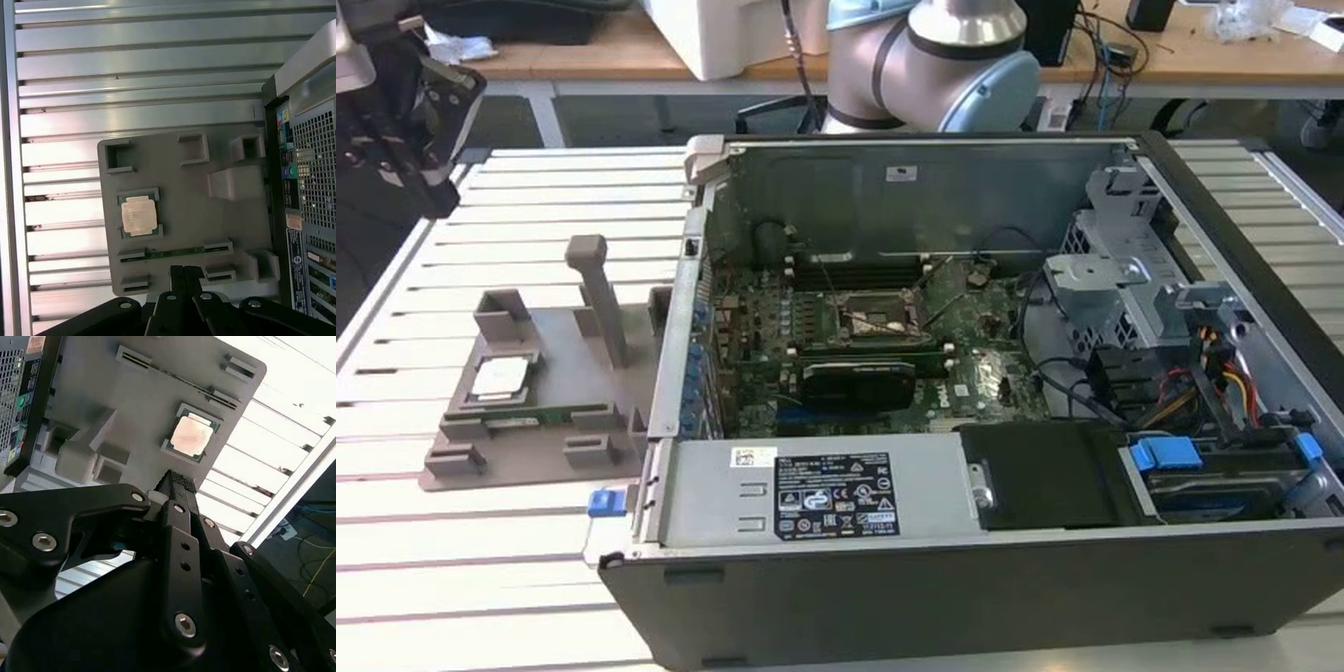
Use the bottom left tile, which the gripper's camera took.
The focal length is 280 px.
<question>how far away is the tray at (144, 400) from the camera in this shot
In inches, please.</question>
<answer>12.9in</answer>
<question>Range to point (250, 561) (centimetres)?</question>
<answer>11.7cm</answer>
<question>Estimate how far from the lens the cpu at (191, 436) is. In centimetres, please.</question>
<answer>33.7cm</answer>
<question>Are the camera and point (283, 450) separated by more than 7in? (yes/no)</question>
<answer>yes</answer>
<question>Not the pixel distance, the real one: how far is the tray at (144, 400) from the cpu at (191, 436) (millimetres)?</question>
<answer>71mm</answer>
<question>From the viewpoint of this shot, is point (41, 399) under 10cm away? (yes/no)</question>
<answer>no</answer>
